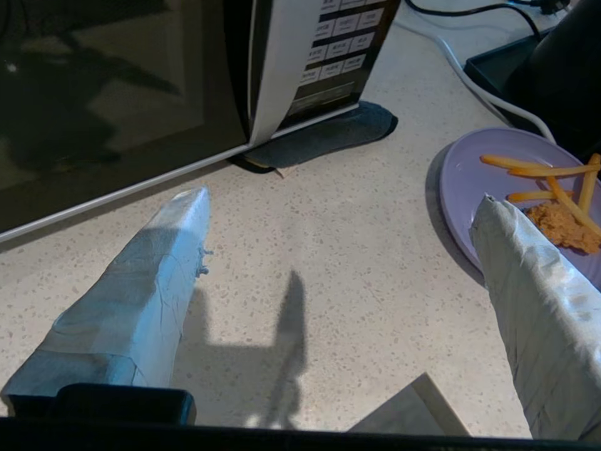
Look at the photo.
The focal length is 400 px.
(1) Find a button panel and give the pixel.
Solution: (342, 50)
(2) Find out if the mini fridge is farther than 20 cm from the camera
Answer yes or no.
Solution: mini fridge not found
